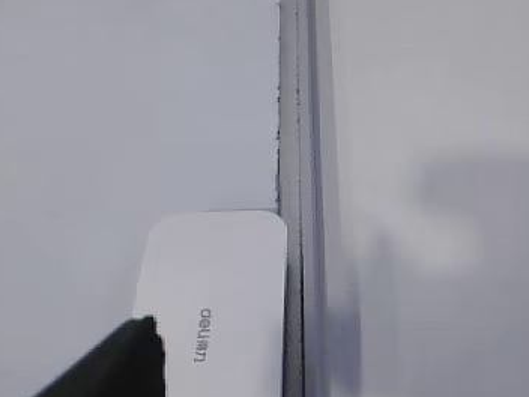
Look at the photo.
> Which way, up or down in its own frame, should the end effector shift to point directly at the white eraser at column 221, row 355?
down
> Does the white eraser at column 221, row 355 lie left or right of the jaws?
left
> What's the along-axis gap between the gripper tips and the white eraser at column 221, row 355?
13.4 centimeters
